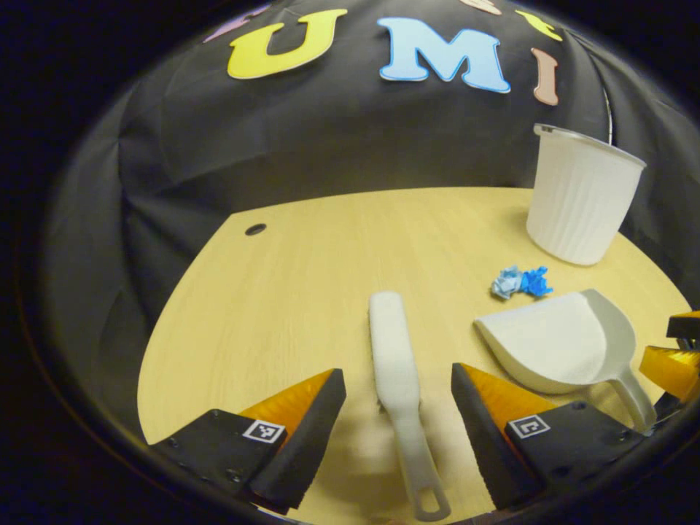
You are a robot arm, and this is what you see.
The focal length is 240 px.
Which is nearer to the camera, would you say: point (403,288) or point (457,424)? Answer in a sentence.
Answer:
Depth-wise, of point (403,288) and point (457,424), the nearer is point (457,424).
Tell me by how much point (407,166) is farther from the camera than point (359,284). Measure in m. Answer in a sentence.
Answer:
The range offset of point (407,166) beyond point (359,284) is 0.226 m.
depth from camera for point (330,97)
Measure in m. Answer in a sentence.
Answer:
From where the picture was taken, point (330,97) is about 0.435 m away.
